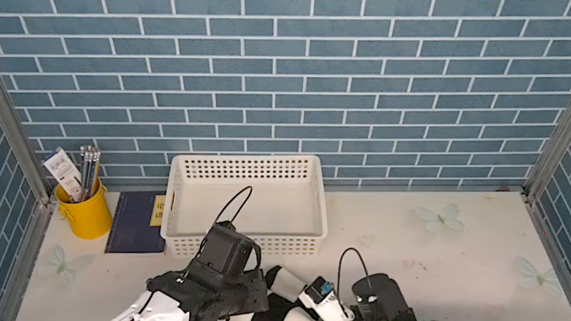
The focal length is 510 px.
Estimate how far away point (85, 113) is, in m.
1.103
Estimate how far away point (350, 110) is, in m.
1.096
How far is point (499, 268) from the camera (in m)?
1.099
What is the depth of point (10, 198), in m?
1.131
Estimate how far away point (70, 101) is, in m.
1.076
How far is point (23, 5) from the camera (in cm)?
92.2
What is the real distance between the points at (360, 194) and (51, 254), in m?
0.723
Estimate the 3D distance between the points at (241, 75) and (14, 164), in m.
0.554
